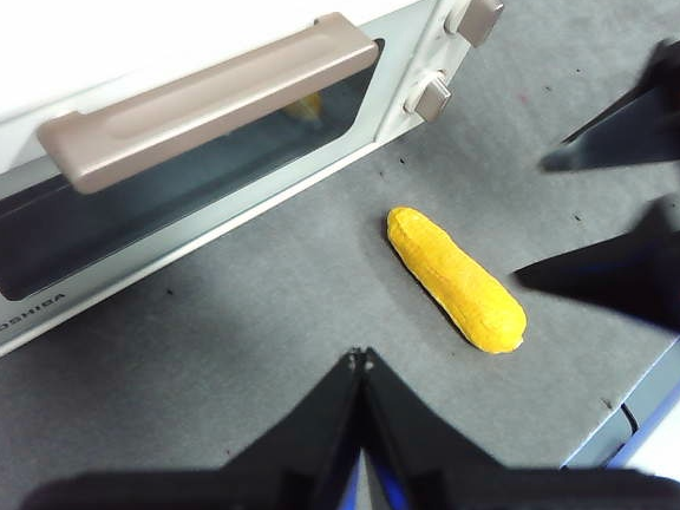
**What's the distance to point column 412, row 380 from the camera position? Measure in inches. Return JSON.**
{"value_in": 14.8}

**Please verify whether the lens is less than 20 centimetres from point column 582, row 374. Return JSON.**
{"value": false}

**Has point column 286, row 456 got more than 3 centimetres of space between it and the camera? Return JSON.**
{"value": true}

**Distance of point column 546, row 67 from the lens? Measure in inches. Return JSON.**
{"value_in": 21.6}

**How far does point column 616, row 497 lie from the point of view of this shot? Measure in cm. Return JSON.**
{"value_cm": 5.1}

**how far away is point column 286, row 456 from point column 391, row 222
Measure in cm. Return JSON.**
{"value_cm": 33.5}

